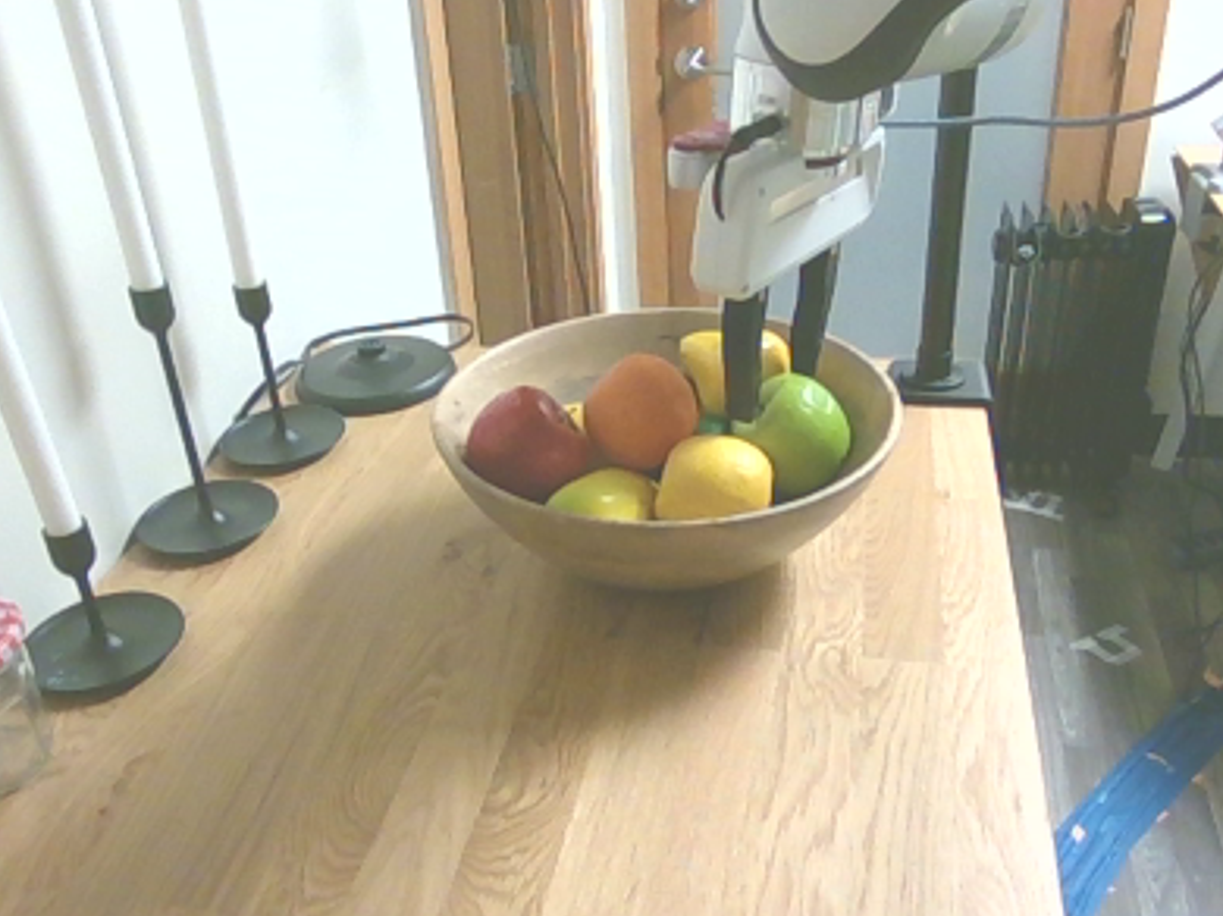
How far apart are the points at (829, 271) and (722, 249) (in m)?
0.157
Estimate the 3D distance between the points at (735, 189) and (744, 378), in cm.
13.9
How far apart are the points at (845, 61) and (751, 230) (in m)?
0.136
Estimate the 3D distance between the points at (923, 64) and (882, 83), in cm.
3.1
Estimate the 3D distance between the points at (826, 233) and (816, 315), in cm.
7.0
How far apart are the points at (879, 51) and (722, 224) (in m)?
0.152
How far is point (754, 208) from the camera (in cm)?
69.0
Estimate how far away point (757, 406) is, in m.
0.791
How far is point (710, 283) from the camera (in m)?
0.714
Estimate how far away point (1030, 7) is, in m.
0.627
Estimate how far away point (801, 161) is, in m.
0.725
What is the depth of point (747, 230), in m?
0.692
